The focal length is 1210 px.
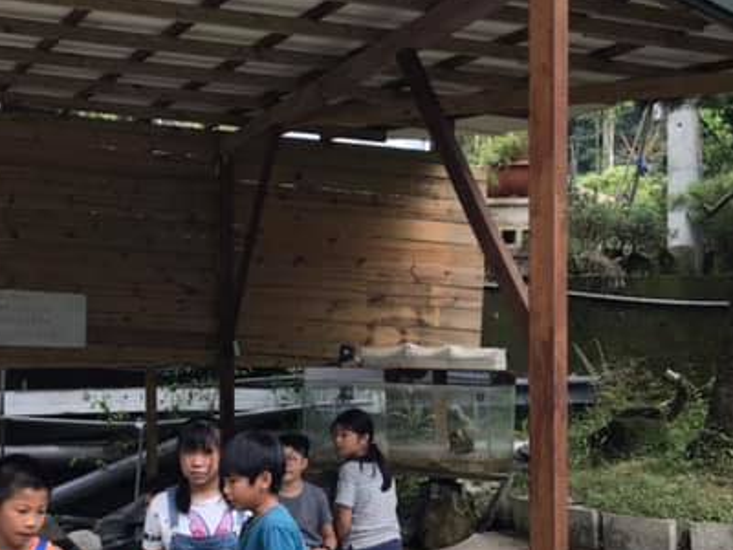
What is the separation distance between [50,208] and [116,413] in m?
3.21

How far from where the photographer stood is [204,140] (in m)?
9.27

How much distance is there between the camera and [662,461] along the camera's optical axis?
27.3 feet

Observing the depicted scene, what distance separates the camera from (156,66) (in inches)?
304

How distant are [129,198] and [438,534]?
3.32 meters

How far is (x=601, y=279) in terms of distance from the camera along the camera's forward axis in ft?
40.8

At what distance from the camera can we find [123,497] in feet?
31.2

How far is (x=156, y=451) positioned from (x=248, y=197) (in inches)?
83.2

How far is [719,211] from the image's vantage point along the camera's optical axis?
42.8 ft

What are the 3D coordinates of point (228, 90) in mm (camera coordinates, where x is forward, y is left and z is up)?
(8360, 959, 1254)

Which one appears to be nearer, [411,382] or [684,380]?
[411,382]

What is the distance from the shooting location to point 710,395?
970 centimetres

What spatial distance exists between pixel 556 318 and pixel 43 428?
7.11 meters

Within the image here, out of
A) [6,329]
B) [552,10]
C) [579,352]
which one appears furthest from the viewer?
[579,352]

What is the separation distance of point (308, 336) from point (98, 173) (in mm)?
2158

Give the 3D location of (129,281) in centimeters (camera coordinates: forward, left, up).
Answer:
(883, 176, -5)

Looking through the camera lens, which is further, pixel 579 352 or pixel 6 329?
pixel 579 352

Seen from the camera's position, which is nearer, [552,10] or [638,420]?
[552,10]

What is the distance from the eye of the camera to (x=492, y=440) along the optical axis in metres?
8.06

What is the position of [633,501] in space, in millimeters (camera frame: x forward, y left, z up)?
(7597, -1640, -1412)

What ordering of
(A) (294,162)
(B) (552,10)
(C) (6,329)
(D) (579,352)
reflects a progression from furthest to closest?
(D) (579,352)
(A) (294,162)
(C) (6,329)
(B) (552,10)

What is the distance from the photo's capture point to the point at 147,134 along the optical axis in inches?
354

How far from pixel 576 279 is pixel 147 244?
512cm
